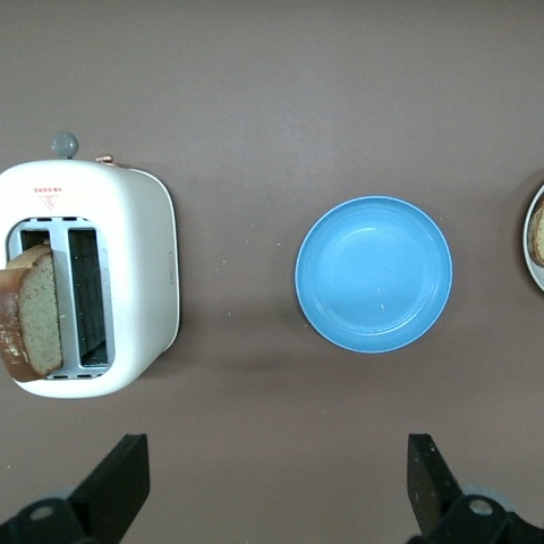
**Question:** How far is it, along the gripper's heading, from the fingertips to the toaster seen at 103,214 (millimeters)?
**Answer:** about 234 mm

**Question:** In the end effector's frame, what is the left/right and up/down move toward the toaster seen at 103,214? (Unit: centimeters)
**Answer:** left 17.2 cm, up 9.7 cm

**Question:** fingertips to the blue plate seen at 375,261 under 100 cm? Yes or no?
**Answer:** yes

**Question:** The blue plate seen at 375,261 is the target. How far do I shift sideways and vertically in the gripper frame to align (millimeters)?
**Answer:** right 97 mm, up 47 mm

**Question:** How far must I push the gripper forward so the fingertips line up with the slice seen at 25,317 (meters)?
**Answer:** about 0.183 m

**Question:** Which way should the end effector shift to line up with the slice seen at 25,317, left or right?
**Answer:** left

